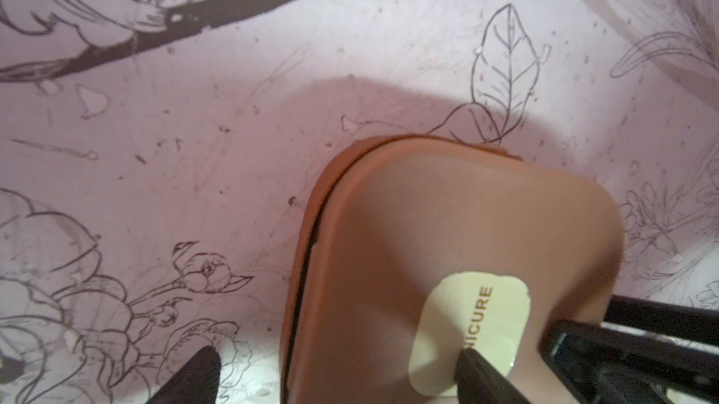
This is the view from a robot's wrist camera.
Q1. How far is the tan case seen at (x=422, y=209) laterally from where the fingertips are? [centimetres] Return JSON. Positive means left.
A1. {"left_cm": -2.2}

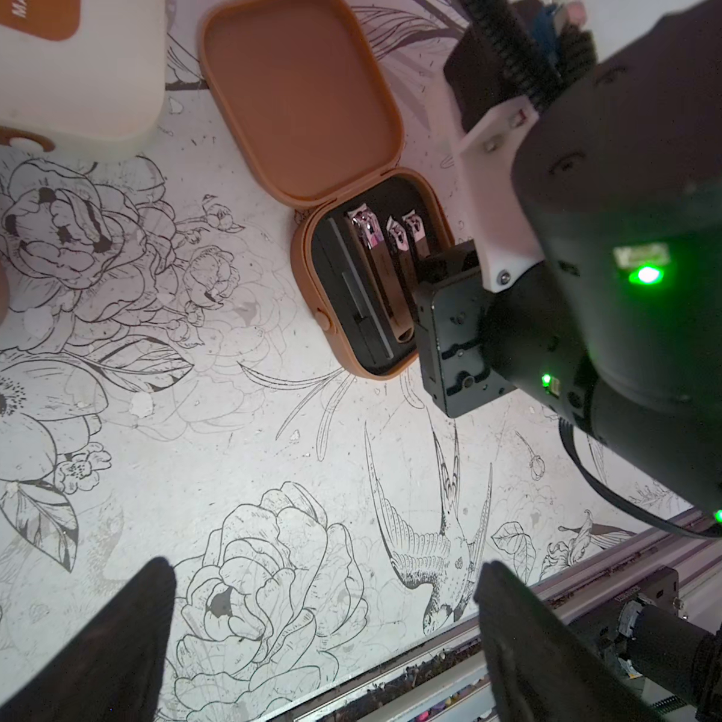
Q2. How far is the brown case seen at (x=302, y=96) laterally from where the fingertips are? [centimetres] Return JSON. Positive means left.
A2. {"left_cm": 1.6}

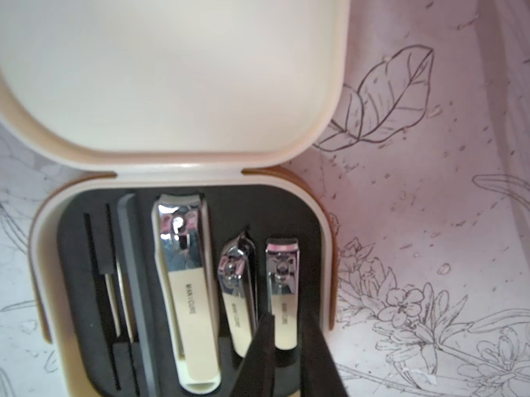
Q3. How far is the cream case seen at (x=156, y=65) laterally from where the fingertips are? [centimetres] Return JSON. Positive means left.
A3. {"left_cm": 4.1}

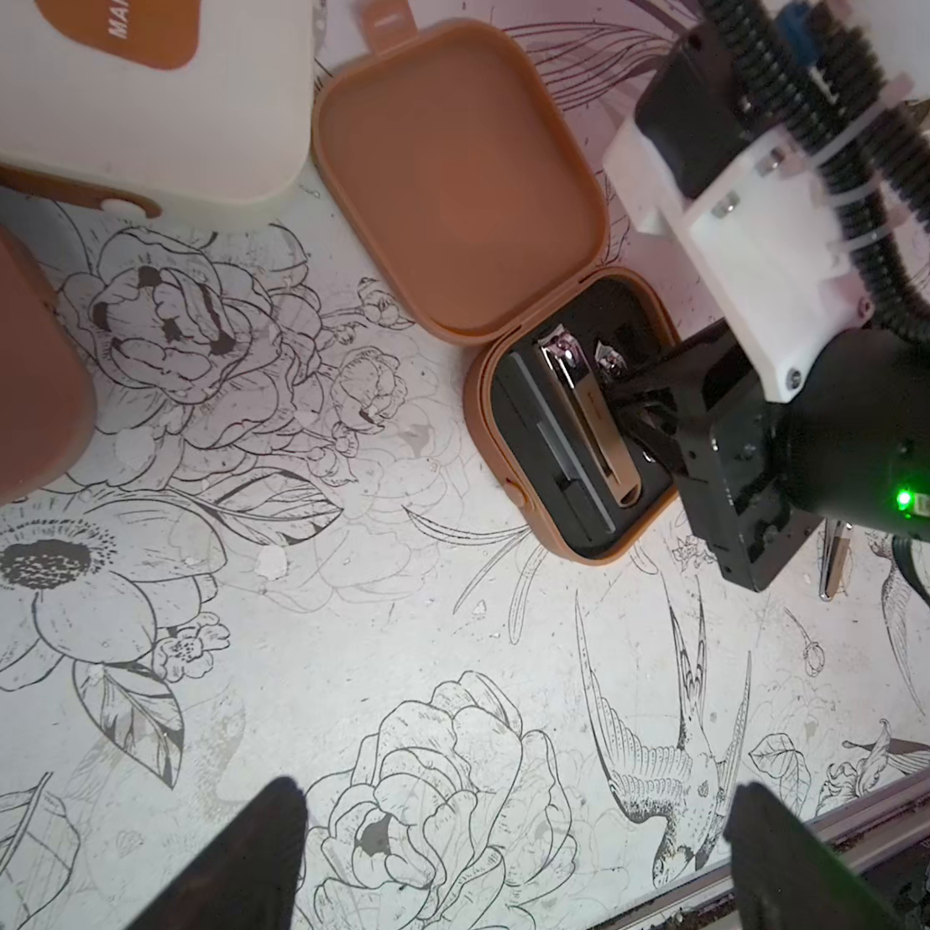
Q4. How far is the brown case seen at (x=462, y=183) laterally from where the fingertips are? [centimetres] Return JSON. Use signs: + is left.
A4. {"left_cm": 2.5}

